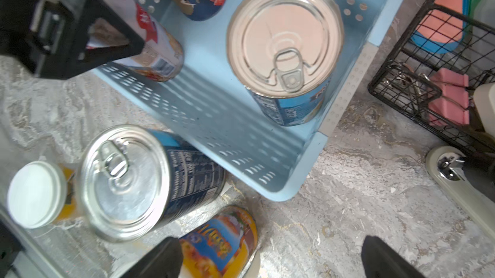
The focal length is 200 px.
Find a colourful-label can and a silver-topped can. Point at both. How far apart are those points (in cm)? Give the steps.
Colourful-label can: at (218, 246), depth ≈ 16.2 cm
Silver-topped can: at (285, 30), depth ≈ 14.9 cm
Gap in the image plane ≈ 16.7 cm
Depth gap = 16.2 - 14.9 = 1.3 cm
Distance = sqrt(gap in the image plane^2 + depth gap^2) = sqrt(16.7^2 + 1.3^2) = 16.8 cm
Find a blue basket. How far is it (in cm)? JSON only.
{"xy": [202, 103], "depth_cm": 27.3}
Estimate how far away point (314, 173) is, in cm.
24.1
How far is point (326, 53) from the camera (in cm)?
14.2
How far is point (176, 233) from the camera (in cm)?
26.3
